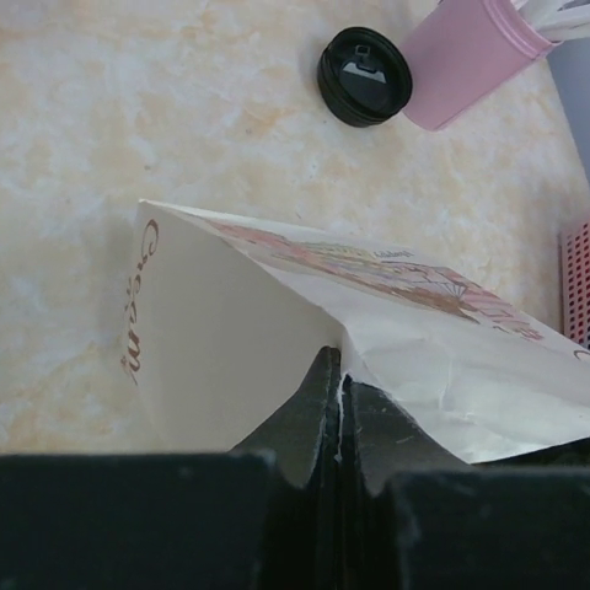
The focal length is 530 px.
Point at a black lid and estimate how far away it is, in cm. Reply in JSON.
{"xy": [364, 68], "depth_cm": 52.2}
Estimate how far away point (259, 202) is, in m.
0.442
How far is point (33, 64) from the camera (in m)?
0.366
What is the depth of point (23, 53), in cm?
36.4
